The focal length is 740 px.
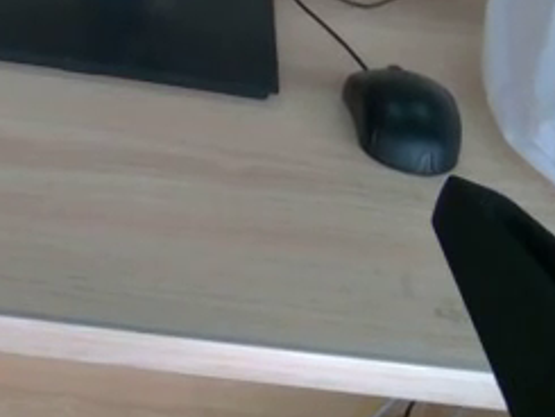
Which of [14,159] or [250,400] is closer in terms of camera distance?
[14,159]

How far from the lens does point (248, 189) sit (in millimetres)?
360

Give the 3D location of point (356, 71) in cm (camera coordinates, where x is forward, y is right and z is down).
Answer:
(45.4, 4.3, -7.8)

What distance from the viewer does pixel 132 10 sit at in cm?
48.3

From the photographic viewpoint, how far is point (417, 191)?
39.3 cm

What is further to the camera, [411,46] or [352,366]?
[411,46]

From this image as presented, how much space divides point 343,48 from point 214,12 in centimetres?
8.9

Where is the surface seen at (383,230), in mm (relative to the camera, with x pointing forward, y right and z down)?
(357, 46, 10)

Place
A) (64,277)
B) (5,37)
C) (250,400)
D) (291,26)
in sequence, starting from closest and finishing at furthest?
(64,277) < (5,37) < (291,26) < (250,400)

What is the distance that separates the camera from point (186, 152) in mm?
375

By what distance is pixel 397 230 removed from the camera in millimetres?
360

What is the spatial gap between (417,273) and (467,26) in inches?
12.49

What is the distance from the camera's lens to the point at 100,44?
0.44 metres

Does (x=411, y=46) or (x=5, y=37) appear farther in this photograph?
(x=411, y=46)

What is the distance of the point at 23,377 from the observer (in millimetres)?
918

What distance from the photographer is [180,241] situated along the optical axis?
317mm

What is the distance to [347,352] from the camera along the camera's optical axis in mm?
286

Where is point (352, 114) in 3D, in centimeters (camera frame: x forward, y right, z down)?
(43.6, 3.9, -5.1)

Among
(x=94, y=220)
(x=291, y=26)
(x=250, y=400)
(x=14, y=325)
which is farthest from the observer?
(x=250, y=400)

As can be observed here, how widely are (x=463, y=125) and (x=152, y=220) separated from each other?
21.5 centimetres

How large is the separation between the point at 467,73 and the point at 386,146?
149 millimetres

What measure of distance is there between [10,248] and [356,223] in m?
0.16

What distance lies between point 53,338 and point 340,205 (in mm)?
159
